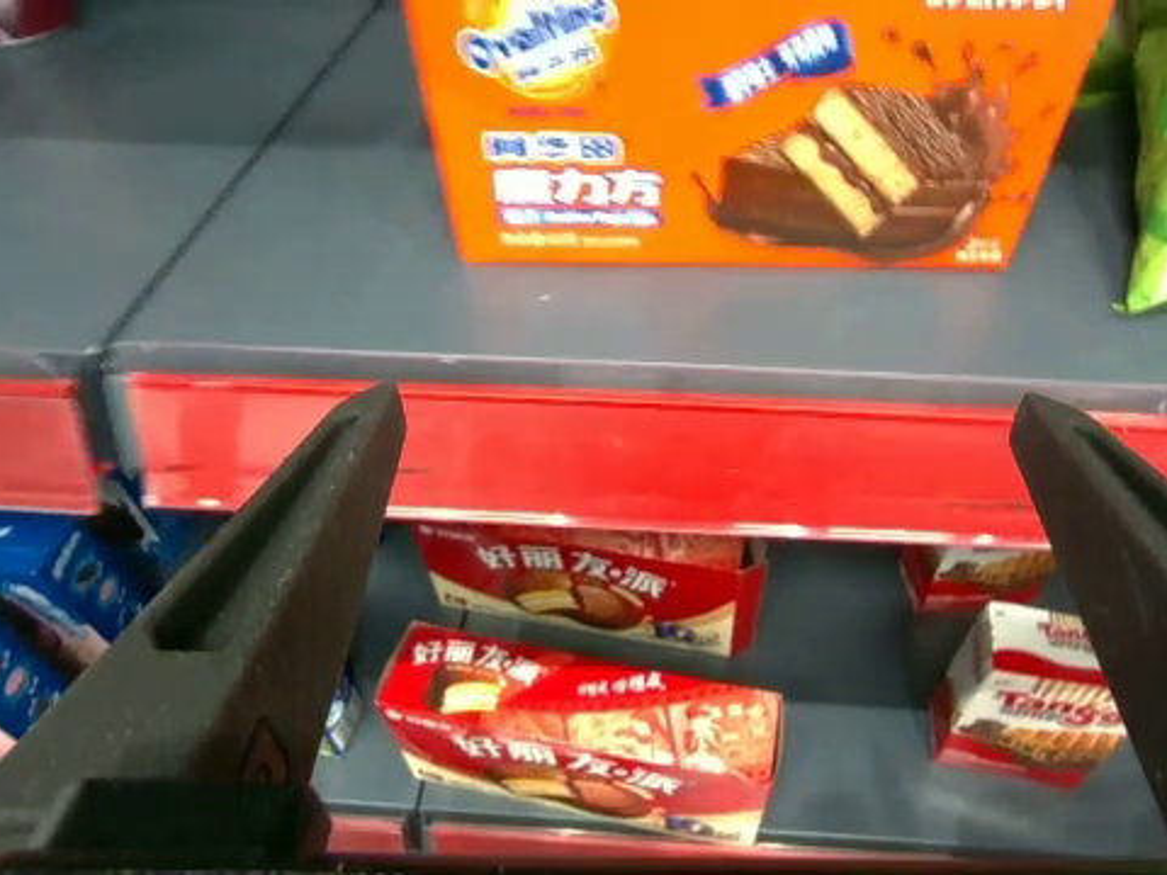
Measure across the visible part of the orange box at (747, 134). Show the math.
Real size ≈ 17.8 cm
Edge pixels: (433, 134), (1058, 134)
Size in pixels = 1058 - 433 = 625 px
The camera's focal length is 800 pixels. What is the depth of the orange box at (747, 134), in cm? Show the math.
Depth = focal length * real size / size in pixels = 800 * 17.8 / 625 = 22.8 cm
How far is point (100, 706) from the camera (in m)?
0.069
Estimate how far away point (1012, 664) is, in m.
0.477
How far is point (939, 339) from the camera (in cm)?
23.6
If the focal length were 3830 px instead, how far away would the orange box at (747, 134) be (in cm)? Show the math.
Depth = focal length * real size / size in pixels = 3830 * 17.8 / 625 = 109.1 cm
